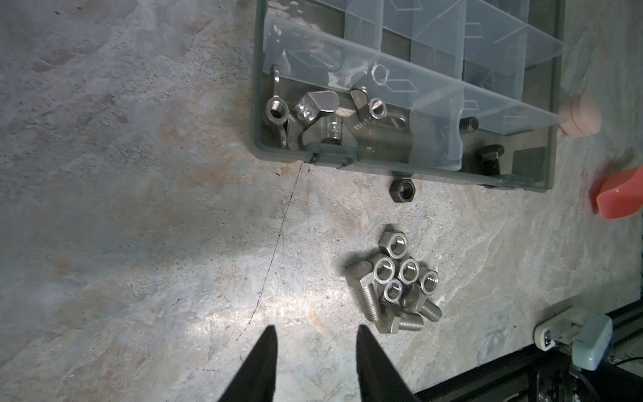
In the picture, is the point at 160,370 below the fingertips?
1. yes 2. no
1
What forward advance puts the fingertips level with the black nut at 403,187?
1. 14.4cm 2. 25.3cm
1
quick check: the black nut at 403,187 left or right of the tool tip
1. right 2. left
1
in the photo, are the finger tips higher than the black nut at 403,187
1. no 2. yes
1
